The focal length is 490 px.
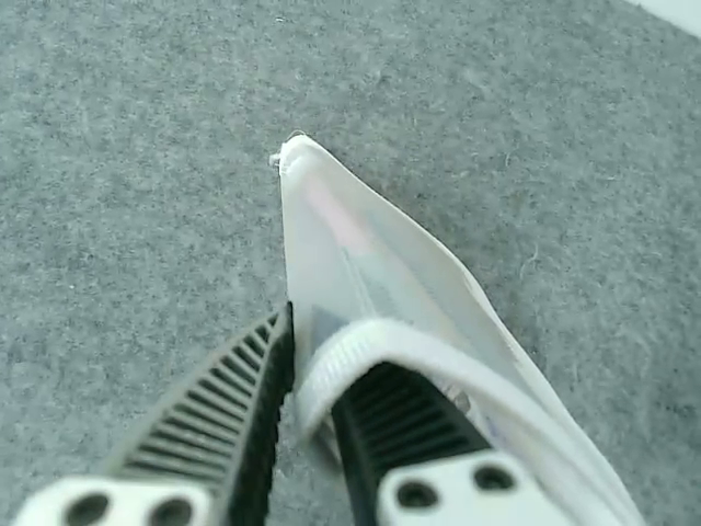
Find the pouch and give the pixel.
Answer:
(372, 264)

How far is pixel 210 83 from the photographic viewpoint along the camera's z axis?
0.298 metres

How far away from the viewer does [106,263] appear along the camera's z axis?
0.271 meters

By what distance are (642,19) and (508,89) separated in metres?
0.126

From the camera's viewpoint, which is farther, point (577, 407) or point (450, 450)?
point (577, 407)

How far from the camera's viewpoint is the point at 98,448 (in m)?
0.248

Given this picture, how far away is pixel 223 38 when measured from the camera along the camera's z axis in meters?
0.302

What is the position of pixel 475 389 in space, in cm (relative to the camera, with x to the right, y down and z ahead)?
(2.7, 2.7, 10.7)

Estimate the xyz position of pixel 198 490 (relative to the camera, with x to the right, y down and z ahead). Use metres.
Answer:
(-0.022, 0.033, 0.072)

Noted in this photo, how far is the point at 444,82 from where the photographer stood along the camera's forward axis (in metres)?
0.320

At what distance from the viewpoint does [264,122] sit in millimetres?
300

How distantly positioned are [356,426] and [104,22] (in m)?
0.303

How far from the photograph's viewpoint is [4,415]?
0.247 m

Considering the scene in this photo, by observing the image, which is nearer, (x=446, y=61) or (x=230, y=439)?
(x=230, y=439)

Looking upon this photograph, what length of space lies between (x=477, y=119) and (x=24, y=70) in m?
0.273

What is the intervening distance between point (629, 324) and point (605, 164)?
0.349ft

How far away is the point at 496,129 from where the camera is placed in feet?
1.051
